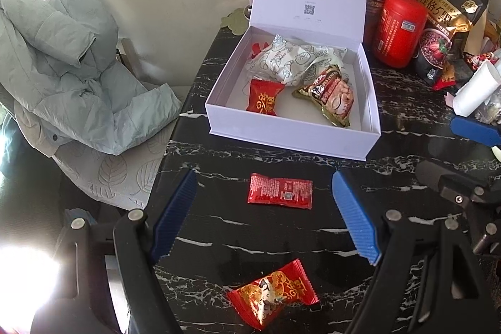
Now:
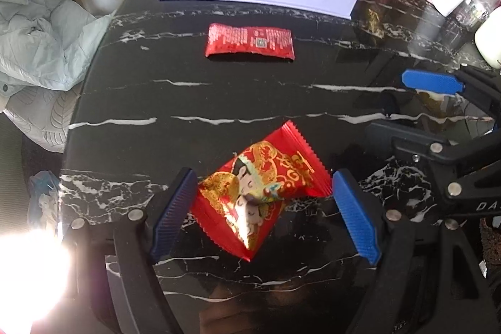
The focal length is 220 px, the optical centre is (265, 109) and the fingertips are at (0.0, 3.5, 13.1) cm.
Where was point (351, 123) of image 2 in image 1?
[342, 256]
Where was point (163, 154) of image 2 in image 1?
[216, 267]
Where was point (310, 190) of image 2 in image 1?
[301, 301]
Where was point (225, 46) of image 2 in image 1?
[262, 198]
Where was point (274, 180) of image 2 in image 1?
[281, 295]
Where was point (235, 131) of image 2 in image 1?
[264, 260]
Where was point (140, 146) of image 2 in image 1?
[200, 260]
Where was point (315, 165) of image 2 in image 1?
[307, 287]
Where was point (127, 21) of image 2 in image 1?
[184, 151]
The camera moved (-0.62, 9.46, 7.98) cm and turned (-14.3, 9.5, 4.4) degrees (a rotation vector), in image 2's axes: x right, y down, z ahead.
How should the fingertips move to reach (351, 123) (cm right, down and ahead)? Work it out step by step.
In image 1: (342, 256)
Lens distortion: too large to triangulate
Depth by eye ≈ 16.4 cm
Right of the camera ≈ 6.8 cm
Down from the camera ≈ 1.1 cm
Offset = (right, down, depth) - fingertips = (6.8, 1.1, 16.4) - (0.0, 3.5, 13.1) = (6.8, -2.4, 3.3) cm
Between the fingers? no
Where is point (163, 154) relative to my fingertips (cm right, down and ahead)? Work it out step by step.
In image 1: (216, 267)
Lens distortion: too large to triangulate
Depth by eye ≈ 13.6 cm
Right of the camera ≈ -7.0 cm
Down from the camera ≈ 3.1 cm
Offset = (right, down, depth) - fingertips = (-7.0, 3.1, 13.6) - (0.0, 3.5, 13.1) = (-7.0, -0.4, 0.5) cm
Between the fingers? no
